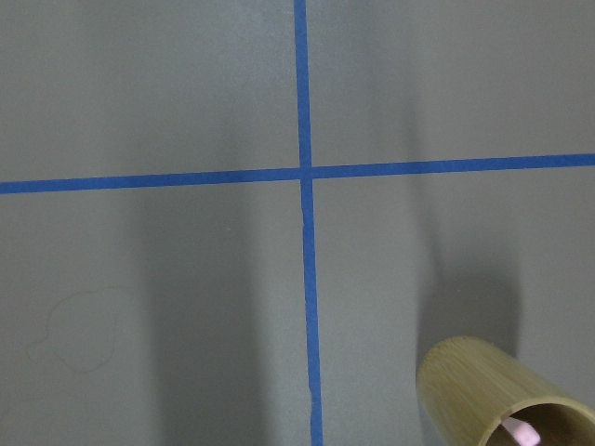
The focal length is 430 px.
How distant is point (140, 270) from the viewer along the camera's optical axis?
0.36 m

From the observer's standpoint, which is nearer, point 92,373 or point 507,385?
point 507,385

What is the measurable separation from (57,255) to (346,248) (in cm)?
24.6

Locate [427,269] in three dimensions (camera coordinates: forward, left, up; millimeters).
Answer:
(358, -107, -40)

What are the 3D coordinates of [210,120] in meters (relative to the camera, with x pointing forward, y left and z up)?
(0.360, 0.074, 0.085)

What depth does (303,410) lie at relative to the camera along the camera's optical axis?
1.191 ft

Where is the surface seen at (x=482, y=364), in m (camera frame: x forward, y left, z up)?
(0.290, -0.124, -0.097)

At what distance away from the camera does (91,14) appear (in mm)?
361

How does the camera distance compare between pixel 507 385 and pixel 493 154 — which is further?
pixel 493 154

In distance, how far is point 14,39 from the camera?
0.36 metres

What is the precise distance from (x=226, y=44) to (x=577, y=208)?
0.32 m

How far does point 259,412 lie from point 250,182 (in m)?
0.19

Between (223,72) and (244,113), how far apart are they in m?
0.04

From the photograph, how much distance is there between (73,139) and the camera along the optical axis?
363 millimetres

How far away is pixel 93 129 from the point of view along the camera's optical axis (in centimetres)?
36.3

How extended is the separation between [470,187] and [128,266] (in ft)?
0.96

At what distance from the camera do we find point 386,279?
35.9 cm

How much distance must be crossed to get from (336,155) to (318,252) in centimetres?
8.2

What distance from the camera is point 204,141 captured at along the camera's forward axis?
1.183 ft

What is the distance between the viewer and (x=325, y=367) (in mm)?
362
